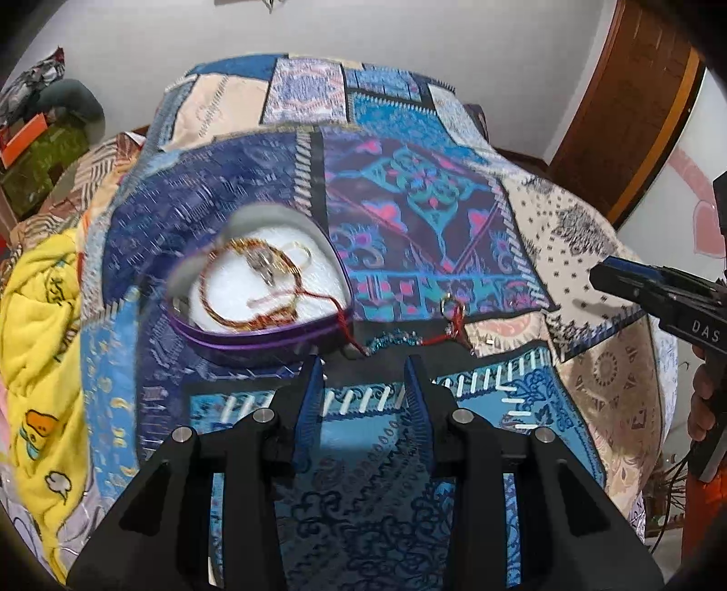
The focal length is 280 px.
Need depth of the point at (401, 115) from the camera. 0.523 meters
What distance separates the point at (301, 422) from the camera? 0.079 meters
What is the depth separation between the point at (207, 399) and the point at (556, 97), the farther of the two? 1.102 meters
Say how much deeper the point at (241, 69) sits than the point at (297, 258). 0.281 meters
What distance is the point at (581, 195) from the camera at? 1.429 meters
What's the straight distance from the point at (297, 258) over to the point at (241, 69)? 0.616 meters
